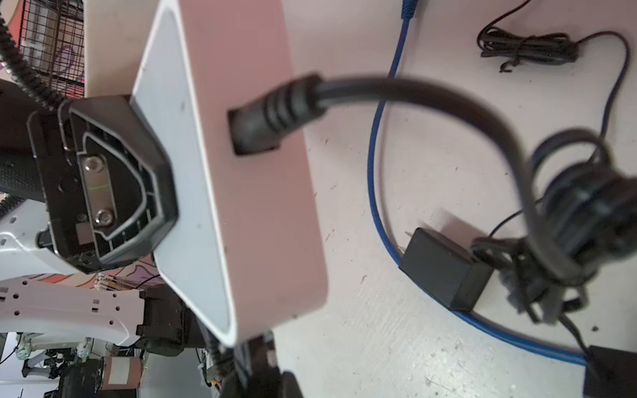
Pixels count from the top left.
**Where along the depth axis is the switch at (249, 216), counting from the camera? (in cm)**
6.7 cm.

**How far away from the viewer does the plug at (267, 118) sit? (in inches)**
2.4 in.

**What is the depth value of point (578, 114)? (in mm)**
241 mm.

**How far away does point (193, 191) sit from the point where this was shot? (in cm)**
7.2 cm.

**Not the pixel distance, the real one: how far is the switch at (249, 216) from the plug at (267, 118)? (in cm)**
1.8 cm.

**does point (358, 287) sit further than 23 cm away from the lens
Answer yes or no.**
Yes.

